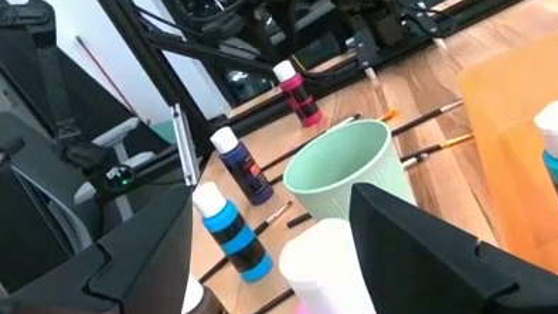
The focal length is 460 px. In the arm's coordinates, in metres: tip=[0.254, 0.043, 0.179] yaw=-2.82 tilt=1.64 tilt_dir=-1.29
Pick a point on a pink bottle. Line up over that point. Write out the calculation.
Pink bottle: pixel (336, 290)
Spot straight below the gripper: below the picture
Error right in the picture ≈ -0.004 m
Error up in the picture ≈ 0.017 m
Picture right, in the arm's axes = (cos(yaw), sin(yaw)) = (cos(-2.82), sin(-2.82)) = (-0.949, -0.316)
Picture up, in the arm's axes = (-sin(yaw), cos(yaw)) = (0.316, -0.949)
Move = error right * picture right + error up * picture up = -0.004 * (-0.949, -0.316) + 0.017 * (0.316, -0.949) = (0.009, -0.015) m
Goal = tip + move = (0.254, 0.043) + (0.009, -0.015) = (0.263, 0.028) m
Length of the move = sqrt(0.009^2 + (-0.015)^2) = 0.017 m
Already lined up (within 0.02 m)? 0.017 < 0.02, so yes
